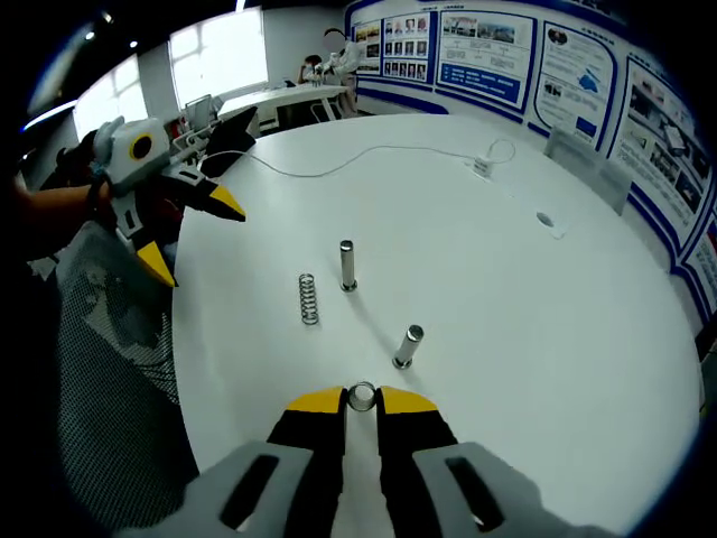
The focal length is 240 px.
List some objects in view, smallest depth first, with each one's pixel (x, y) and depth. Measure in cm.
1. metal pin: [402, 359], 17.8 cm
2. white desk: [540, 327], 20.6 cm
3. metal pin: [348, 280], 22.9 cm
4. metal spring: [306, 283], 23.9 cm
5. white desk: [285, 96], 145.6 cm
6. computer monitor: [198, 112], 153.2 cm

